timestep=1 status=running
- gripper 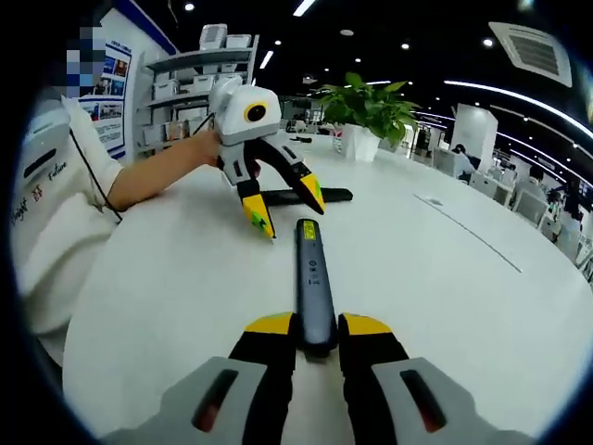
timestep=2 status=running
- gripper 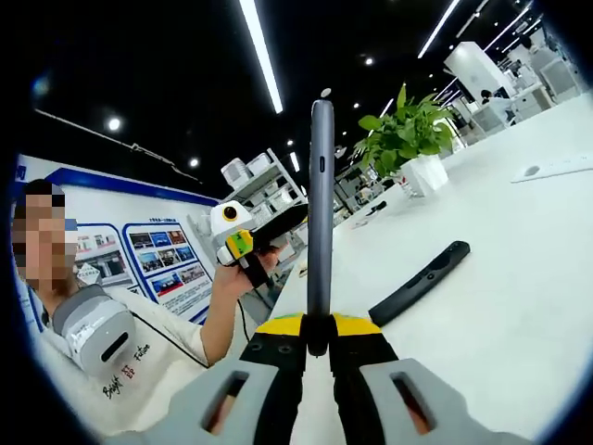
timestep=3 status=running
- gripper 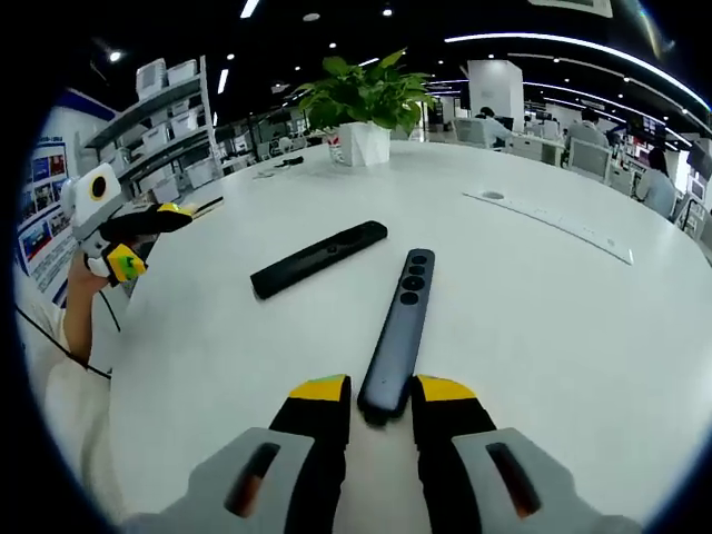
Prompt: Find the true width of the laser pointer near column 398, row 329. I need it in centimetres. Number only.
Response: 2.4

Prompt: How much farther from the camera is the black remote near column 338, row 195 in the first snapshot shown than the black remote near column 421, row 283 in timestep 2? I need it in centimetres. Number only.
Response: 10.9

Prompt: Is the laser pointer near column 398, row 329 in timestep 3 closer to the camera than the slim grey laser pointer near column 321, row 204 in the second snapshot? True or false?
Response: False.

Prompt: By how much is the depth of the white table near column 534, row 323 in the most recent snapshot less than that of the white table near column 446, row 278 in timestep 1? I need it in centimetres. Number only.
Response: 2.7

